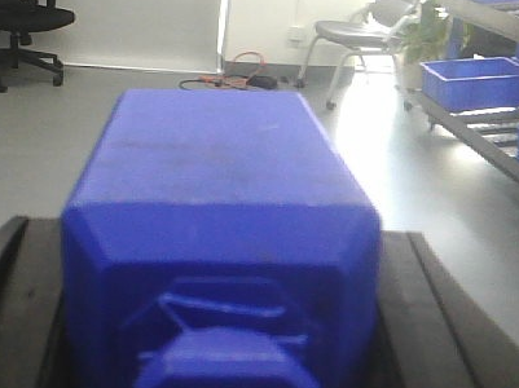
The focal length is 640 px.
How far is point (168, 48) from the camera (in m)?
3.90
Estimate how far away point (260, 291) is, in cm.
7.5
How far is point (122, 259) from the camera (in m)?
0.07
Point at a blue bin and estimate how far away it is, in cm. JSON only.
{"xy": [216, 211], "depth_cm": 8.0}
